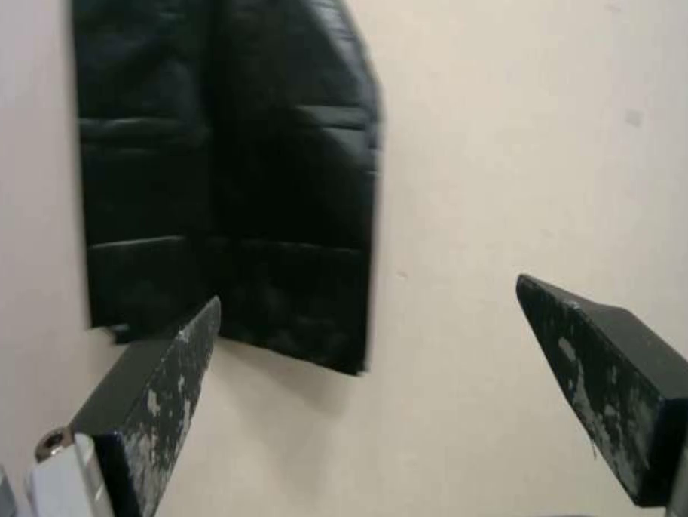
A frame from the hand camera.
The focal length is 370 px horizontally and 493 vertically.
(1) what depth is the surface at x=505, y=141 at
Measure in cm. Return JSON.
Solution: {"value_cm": 41.0}
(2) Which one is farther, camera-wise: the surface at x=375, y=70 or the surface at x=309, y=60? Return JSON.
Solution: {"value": "surface at x=375, y=70"}
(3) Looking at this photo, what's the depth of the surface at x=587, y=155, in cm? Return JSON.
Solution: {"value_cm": 40.9}
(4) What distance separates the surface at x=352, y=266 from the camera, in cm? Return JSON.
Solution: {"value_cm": 35.7}
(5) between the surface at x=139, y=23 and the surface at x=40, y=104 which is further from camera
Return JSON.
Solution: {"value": "surface at x=40, y=104"}
